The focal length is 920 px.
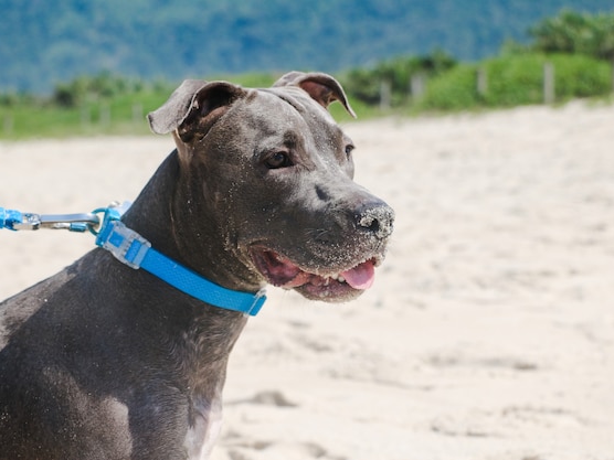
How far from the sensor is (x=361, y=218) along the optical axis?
2.84m

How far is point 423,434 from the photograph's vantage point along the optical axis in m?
4.25

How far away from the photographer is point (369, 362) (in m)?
5.29

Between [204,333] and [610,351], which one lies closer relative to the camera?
[204,333]

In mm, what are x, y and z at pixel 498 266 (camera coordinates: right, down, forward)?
(1465, 279, 6996)

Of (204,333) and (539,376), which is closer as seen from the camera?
(204,333)

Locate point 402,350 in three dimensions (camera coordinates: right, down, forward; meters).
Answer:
(0.57, 0.71, 5.42)

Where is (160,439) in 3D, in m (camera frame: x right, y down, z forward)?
(-0.47, 0.67, 2.92)

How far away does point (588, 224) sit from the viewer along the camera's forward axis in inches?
311

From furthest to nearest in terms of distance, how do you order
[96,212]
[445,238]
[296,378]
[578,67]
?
[578,67] → [445,238] → [296,378] → [96,212]

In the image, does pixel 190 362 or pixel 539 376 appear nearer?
pixel 190 362

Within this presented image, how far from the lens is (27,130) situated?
39936 millimetres

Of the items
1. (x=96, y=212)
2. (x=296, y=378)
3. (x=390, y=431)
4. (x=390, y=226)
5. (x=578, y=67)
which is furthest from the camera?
(x=578, y=67)

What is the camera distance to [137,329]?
3023 millimetres

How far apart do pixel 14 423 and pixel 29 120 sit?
148 ft

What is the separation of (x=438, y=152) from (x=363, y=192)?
10.8 m

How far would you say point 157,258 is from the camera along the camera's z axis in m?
3.09

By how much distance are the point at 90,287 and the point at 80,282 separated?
0.18 ft

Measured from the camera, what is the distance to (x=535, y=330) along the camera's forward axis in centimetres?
555

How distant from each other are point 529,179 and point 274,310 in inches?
187

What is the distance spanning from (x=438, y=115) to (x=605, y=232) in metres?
15.4

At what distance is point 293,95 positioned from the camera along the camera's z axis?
334 centimetres

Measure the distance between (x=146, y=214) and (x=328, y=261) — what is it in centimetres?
72
